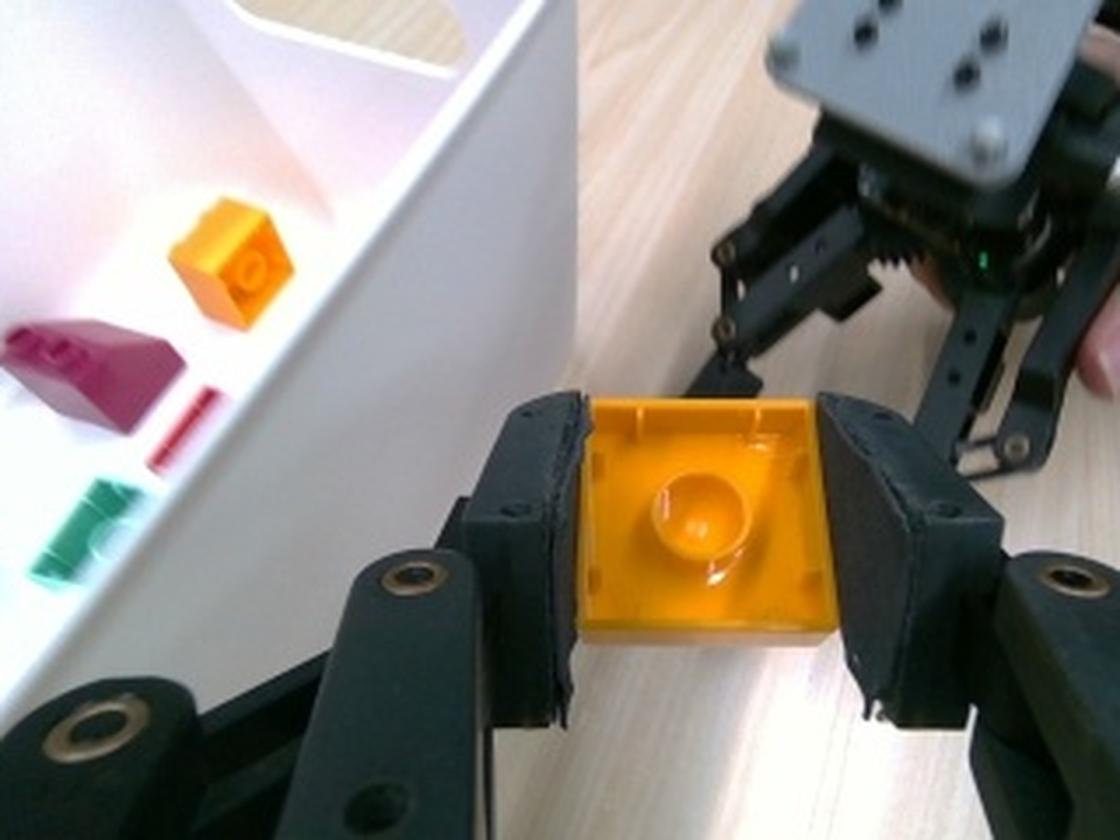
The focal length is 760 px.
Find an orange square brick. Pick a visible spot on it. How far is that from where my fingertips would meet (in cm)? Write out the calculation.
Where the fingertips would meet: pixel (701, 470), depth ≈ 11.4 cm
Orange square brick: pixel (232, 264), depth ≈ 25.5 cm
Forward = object depth - fingertip depth = 25.5 - 11.4 = 14.1 cm
Right of the fingertips ≈ -14.6 cm
Down from the fingertips ≈ -6.0 cm
Distance = √(forward² + right² + down²) = √(14.1² + (-14.6)² + (-6.0)²) = 21.2 cm
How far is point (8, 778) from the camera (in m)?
0.049
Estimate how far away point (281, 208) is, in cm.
29.2
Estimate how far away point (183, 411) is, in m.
0.256
